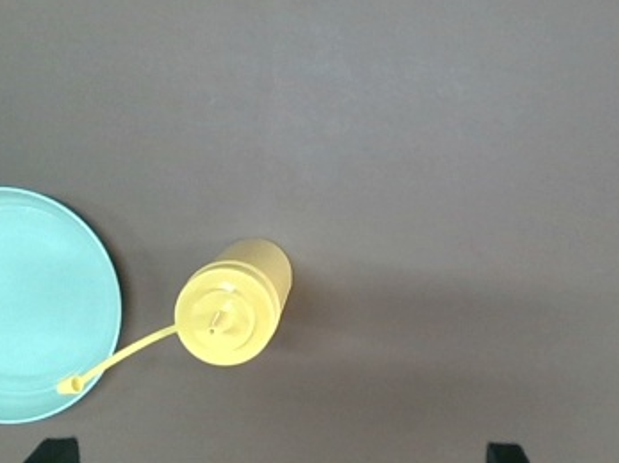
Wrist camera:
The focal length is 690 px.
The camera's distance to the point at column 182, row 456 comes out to 60.8 centimeters.
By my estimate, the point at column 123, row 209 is 59.0 centimeters from the camera.
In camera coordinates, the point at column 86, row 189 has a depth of 59.1 centimeters.
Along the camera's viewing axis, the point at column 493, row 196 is 56.8 centimeters out.
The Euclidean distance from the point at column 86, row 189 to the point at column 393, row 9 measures 29.8 centimeters.
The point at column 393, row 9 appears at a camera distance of 55.9 centimeters.
